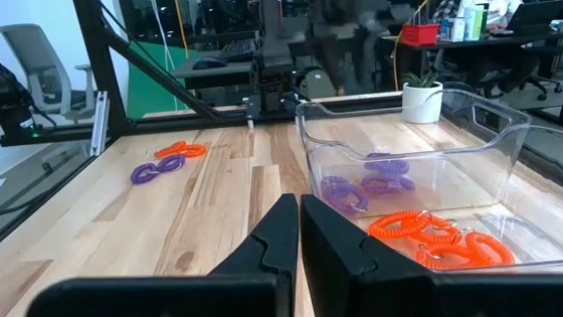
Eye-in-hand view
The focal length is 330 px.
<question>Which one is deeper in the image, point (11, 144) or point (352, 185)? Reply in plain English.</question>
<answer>Comparing point (11, 144) and point (352, 185), the more distant object is point (11, 144).</answer>
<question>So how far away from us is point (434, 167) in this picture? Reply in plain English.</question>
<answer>Along the camera's viewing axis, point (434, 167) is 37.0 cm out.</answer>
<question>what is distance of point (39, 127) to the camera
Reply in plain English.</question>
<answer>From where the picture was taken, point (39, 127) is about 76.7 cm away.</answer>
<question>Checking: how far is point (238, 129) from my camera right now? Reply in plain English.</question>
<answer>In this image, the depth of point (238, 129) is roughly 72.9 cm.</answer>
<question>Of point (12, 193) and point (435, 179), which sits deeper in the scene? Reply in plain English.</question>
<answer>Between point (12, 193) and point (435, 179), the more distant from the lens is point (12, 193).</answer>
